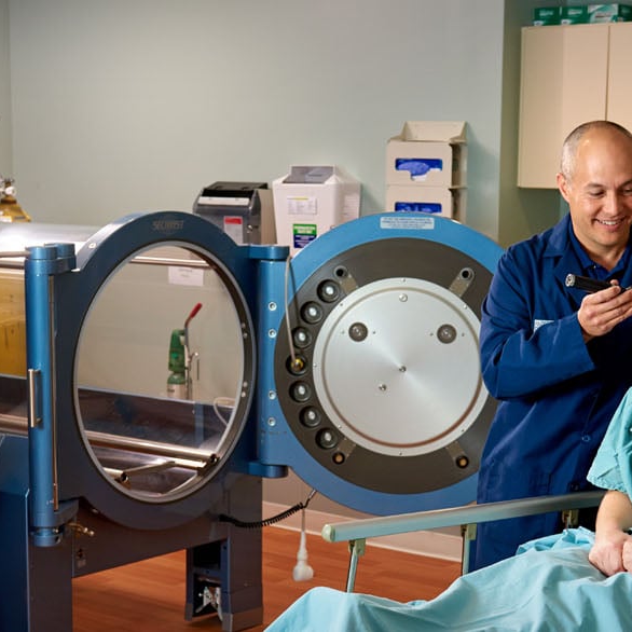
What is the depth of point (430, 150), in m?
4.75
